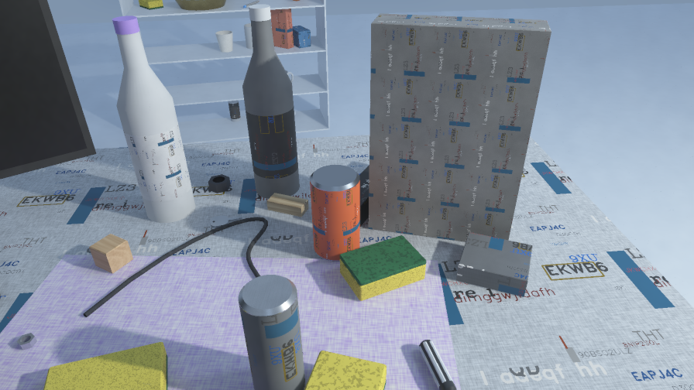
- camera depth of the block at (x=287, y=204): 77 centimetres
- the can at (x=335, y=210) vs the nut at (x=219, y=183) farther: the nut
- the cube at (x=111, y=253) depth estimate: 65 centimetres
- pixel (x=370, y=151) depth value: 68 centimetres
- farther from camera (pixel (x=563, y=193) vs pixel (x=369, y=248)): pixel (x=563, y=193)
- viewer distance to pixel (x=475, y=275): 63 centimetres
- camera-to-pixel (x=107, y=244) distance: 67 centimetres
